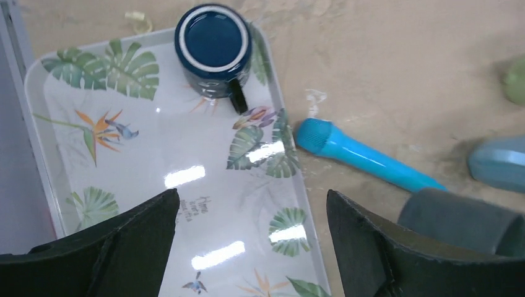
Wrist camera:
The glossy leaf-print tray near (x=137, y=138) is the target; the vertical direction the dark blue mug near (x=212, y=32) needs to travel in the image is down.
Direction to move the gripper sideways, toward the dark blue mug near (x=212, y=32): left.
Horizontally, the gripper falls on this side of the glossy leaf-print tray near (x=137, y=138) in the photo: right
